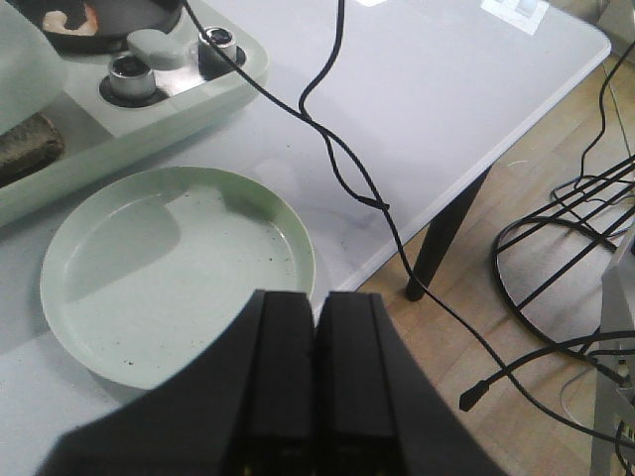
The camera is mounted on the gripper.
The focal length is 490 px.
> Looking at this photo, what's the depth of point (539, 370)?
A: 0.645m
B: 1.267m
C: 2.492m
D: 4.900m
B: 1.267m
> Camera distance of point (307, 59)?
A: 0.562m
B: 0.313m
A: 0.562m
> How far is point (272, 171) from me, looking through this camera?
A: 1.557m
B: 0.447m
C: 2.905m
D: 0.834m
B: 0.447m
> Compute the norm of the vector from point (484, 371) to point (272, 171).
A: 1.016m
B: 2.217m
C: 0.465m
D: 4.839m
A: 1.016m
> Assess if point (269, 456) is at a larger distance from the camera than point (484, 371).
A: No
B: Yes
A: No
